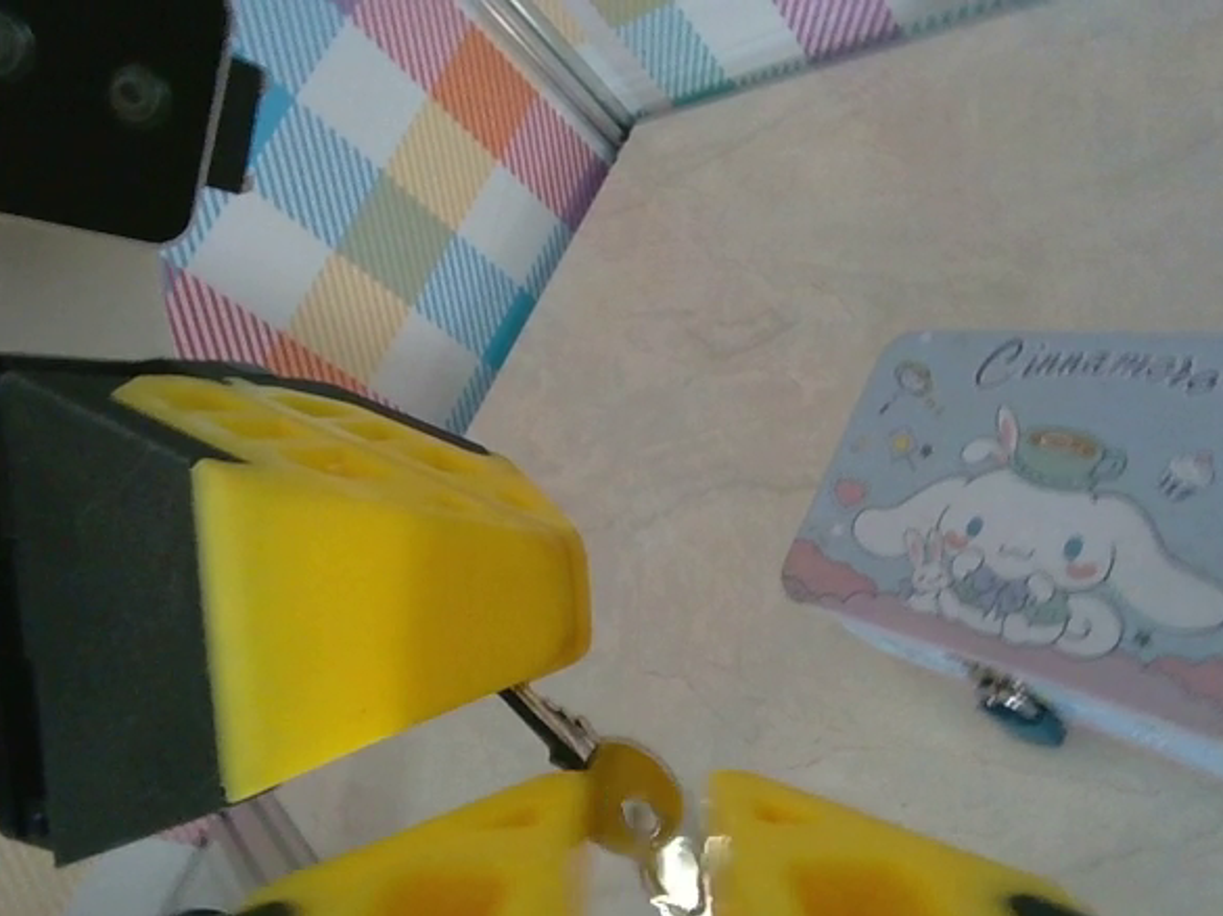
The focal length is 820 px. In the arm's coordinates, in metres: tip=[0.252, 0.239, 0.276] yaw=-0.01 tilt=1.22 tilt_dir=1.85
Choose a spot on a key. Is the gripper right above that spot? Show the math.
Key: at (626, 789)
Spot straight below the gripper: (645, 814)
Gap right in the image ≈ -0.002 m
Gap up in the image ≈ 0.003 m
Image right, in the arm's axes = (cos(yaw), sin(yaw)) = (cos(-0.01), sin(-0.01)) = (1.000, -0.010)
Image up, in the arm's axes = (-sin(yaw), cos(yaw)) = (0.010, 1.000)
Move = gap right · image right + gap up · image up = -0.002 · (1.000, -0.010) + 0.003 · (0.010, 1.000) = (-0.002, 0.003) m
Goal = tip + move = (0.252, 0.239) + (-0.002, 0.003) = (0.250, 0.242) m
Length of the move = √((-0.002)² + 0.003²) = 0.004 m
Lined up (within 0.02 m)? 0.004 < 0.02, so yes
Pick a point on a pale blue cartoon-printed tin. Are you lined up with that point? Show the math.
Pale blue cartoon-printed tin: at (1063, 542)
Spot straight below the gripper: (645, 814)
Gap right in the image ≈ 0.029 m
Gap up in the image ≈ 0.127 m
Image right, in the arm's axes = (cos(yaw), sin(yaw)) = (cos(-0.01), sin(-0.01)) = (1.000, -0.010)
Image up, in the arm's axes = (-sin(yaw), cos(yaw)) = (0.010, 1.000)
Move = gap right · image right + gap up · image up = 0.029 · (1.000, -0.010) + 0.127 · (0.010, 1.000) = (0.030, 0.127) m
Goal = tip + move = (0.252, 0.239) + (0.030, 0.127) = (0.282, 0.366) m
Length of the move = √(0.030² + 0.127²) = 0.130 m
Lined up (within 0.02 m)? 0.130 ≥ 0.02, so no
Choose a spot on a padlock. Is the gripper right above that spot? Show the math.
Padlock: at (1012, 705)
Spot straight below the gripper: (645, 814)
Gap right in the image ≈ -0.011 m (measured parallel to the ground, though from here the point appears right of the landing spot)
Gap up in the image ≈ 0.095 m
Image right, in the arm's axes = (cos(yaw), sin(yaw)) = (cos(-0.01), sin(-0.01)) = (1.000, -0.010)
Image up, in the arm's axes = (-sin(yaw), cos(yaw)) = (0.010, 1.000)
Move = gap right · image right + gap up · image up = -0.011 · (1.000, -0.010) + 0.095 · (0.010, 1.000) = (-0.010, 0.095) m
Goal = tip + move = (0.252, 0.239) + (-0.010, 0.095) = (0.242, 0.334) m
Length of the move = √((-0.010)² + 0.095²) = 0.096 m
Lined up (within 0.02 m)? 0.096 ≥ 0.02, so no
